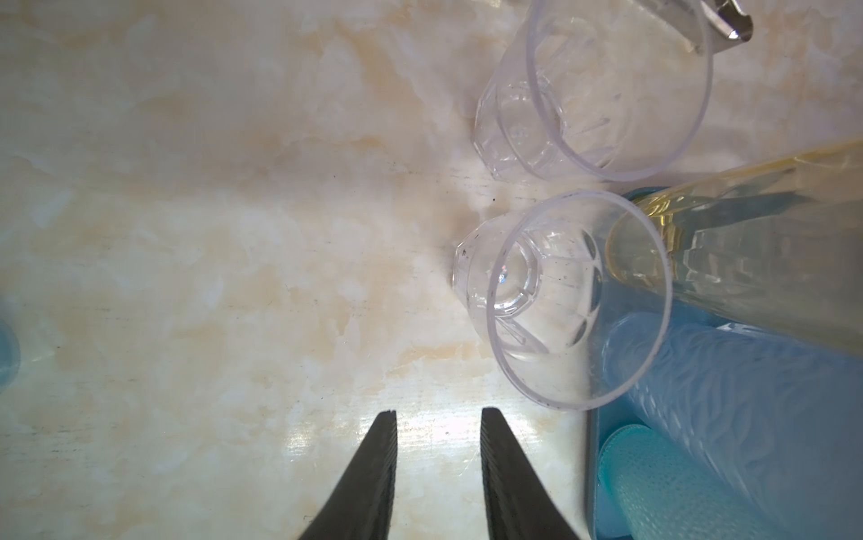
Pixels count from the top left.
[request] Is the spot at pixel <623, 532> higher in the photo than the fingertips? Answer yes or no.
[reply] No.
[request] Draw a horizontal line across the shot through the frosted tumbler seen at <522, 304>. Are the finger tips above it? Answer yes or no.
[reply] No.
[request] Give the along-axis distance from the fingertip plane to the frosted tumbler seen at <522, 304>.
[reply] Close to 4 inches.
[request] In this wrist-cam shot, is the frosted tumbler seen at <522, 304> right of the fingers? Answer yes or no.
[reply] Yes.
